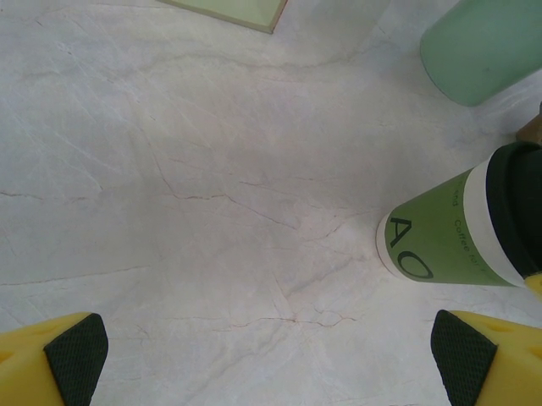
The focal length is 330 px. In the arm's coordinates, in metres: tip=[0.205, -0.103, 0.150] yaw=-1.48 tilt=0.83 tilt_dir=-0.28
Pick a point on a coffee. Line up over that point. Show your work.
Coffee: pixel (449, 237)
Where the gripper would land: (190, 317)
Gap right in the picture ≈ 0.138 m
Gap up in the picture ≈ 0.045 m
Picture right, in the arm's axes = (cos(yaw), sin(yaw)) = (cos(-1.48), sin(-1.48)) = (0.091, -0.996)
Picture up, in the arm's axes = (-sin(yaw), cos(yaw)) = (0.996, 0.091)
Move = gap right · picture right + gap up · picture up = 0.138 · (0.091, -0.996) + 0.045 · (0.996, 0.091) = (0.057, -0.133) m
New position = tip + move = (0.205, -0.103) + (0.057, -0.133) = (0.262, -0.236) m
Distance to move = √(0.057² + (-0.133)²) = 0.145 m
Lined up before the move (within 0.02 m)? 0.145 ≥ 0.02, so no
